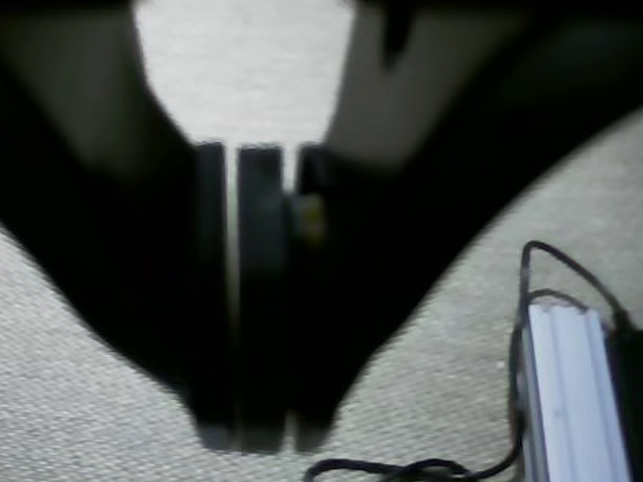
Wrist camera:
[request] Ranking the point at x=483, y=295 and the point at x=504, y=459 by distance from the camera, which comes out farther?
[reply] the point at x=483, y=295
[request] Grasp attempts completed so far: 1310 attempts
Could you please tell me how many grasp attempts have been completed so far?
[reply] 1310 attempts
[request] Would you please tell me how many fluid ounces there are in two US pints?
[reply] There are 32 US fluid ounces in two US pints.
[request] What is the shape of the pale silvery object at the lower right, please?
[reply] Long and straight-edged, with lengthwise ridges.
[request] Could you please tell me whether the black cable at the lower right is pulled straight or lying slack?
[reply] The black cable is lying slack, with bends and loops in it.
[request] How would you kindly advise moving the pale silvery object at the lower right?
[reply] Please lift it gently and keep the nearby cable clear so that nothing snags.
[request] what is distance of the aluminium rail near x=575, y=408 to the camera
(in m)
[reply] ~0.583 m
